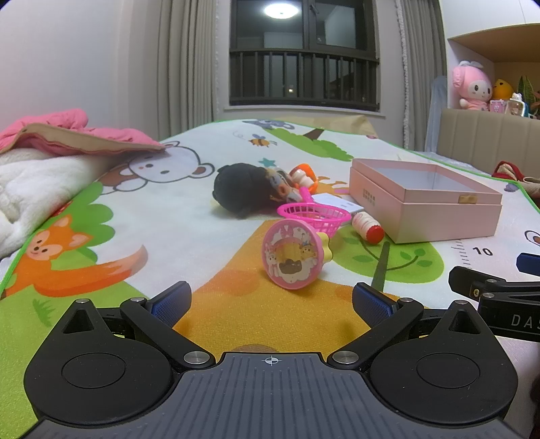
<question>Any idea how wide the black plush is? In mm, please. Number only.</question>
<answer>76</answer>
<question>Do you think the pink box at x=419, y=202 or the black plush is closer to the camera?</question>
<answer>pink box</answer>
